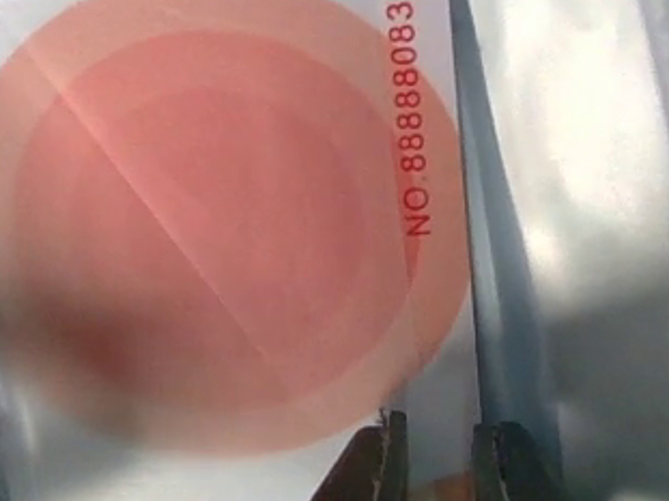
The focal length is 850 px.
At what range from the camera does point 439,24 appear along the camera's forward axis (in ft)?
0.268

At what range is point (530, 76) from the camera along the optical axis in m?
0.081

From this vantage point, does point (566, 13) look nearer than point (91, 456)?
Yes

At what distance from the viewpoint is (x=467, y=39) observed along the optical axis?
83mm

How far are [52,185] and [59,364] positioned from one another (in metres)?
0.021

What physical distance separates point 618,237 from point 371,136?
0.088ft

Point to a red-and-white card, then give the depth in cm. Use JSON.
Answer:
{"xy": [209, 218], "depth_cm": 9.2}

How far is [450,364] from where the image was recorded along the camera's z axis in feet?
0.297

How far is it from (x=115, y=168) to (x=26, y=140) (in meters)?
0.011

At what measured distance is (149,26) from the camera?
0.288 feet

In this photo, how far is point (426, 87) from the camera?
83 millimetres

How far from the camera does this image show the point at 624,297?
83 mm

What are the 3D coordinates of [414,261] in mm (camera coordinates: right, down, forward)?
(8, 1, 88)

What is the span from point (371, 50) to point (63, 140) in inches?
1.40

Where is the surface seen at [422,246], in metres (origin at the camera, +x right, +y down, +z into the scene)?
(0.009, -0.001, 0.088)

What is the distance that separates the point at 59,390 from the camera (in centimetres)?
10.2
